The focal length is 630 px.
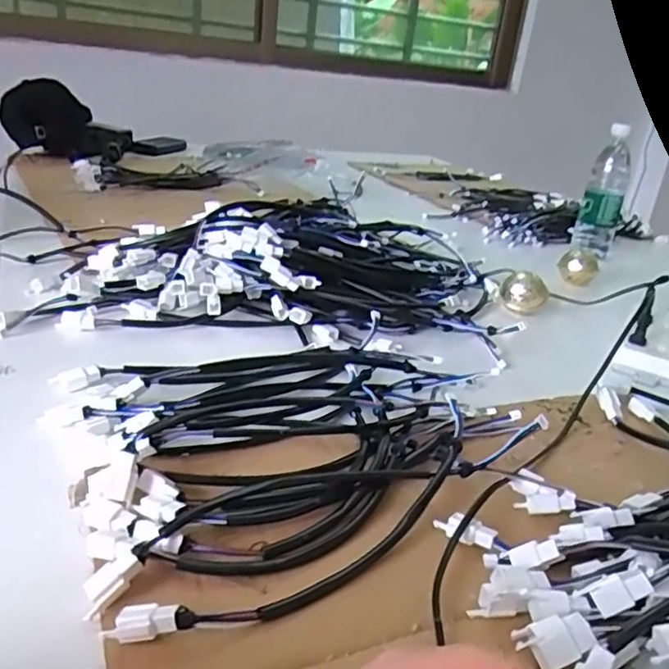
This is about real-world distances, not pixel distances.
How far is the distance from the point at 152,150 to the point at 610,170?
3.655 feet

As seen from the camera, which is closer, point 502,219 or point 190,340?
point 190,340

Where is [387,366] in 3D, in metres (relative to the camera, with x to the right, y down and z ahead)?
(0.051, 0.030, 0.599)

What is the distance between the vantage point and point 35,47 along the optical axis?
6.639 feet

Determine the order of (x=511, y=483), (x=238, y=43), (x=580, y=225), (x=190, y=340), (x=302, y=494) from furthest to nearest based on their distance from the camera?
(x=238, y=43), (x=580, y=225), (x=190, y=340), (x=511, y=483), (x=302, y=494)

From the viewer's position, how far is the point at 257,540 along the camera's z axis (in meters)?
0.391

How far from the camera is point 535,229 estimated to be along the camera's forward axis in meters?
1.220

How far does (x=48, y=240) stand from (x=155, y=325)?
1.185ft

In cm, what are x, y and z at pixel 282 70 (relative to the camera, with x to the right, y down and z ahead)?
(-20.1, -101.6, 241.8)

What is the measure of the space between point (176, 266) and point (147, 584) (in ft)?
1.511

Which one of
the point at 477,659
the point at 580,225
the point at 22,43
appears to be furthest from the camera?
the point at 22,43

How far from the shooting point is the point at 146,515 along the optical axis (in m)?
0.387

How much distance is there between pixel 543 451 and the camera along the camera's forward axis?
1.714 feet

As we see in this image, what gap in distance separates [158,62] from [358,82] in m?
0.848

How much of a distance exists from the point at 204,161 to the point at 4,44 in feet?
3.235

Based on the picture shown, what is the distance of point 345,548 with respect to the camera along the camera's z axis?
393 mm

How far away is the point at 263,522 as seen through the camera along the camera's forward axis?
402 mm

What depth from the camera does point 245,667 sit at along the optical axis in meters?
0.322

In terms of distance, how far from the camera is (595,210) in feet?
3.660

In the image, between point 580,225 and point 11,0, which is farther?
point 11,0

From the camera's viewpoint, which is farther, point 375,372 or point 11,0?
point 11,0

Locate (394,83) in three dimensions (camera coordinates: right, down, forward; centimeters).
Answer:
(25.9, -108.2, 270.0)

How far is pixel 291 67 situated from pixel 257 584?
2.370 meters
